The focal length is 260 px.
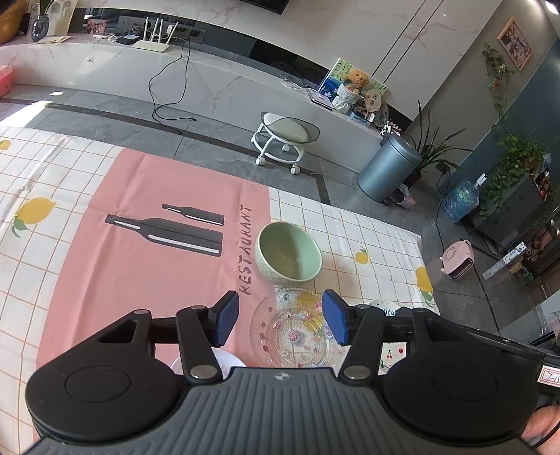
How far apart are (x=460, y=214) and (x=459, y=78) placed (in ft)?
4.159

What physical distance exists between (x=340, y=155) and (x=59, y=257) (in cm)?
156.5

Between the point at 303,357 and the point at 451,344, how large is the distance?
0.947ft

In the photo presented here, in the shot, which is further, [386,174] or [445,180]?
[445,180]

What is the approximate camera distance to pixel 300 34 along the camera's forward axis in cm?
118.2

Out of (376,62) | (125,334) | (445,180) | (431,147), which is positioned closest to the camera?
(125,334)

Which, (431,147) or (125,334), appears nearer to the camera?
(125,334)

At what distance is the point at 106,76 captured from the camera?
39.86 inches

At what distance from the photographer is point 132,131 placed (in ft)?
3.322

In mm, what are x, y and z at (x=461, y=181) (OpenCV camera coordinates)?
(1735, -502, 2051)

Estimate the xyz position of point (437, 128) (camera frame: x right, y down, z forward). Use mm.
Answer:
(1208, -811, 1642)

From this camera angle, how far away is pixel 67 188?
29.6 centimetres

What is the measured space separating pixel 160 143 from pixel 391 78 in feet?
4.739

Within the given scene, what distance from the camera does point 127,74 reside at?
103.8 centimetres

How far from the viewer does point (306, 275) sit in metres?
0.366

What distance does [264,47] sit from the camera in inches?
49.70

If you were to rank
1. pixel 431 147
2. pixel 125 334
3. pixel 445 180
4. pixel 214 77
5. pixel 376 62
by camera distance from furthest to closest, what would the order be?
pixel 445 180 > pixel 431 147 > pixel 376 62 > pixel 214 77 > pixel 125 334

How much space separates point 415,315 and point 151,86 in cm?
152.6

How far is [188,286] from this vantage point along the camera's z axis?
311mm

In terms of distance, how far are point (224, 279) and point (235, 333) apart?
7.5 centimetres

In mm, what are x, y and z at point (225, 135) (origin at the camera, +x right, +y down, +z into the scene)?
(-293, -518, 1292)

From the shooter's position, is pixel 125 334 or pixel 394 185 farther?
pixel 394 185

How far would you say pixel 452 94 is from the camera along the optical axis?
4.658 feet
